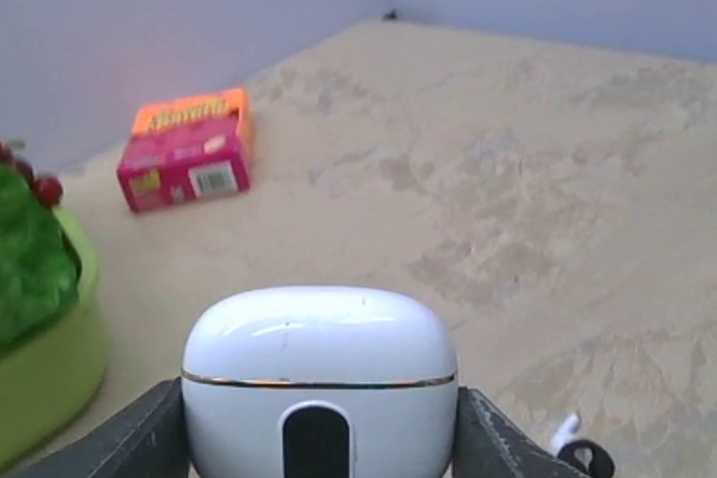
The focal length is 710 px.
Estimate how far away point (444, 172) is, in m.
0.57
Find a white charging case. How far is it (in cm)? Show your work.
Location: (321, 390)
Endpoints: (183, 401), (457, 401)
Size in pixels = 457 − 183 = 274 px
Actual size ≈ 5.1 cm
Depth = focal length × actual size / size in pixels = 710 × 5.1 / 274 = 13.2 cm
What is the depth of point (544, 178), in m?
0.54
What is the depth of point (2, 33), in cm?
62.1
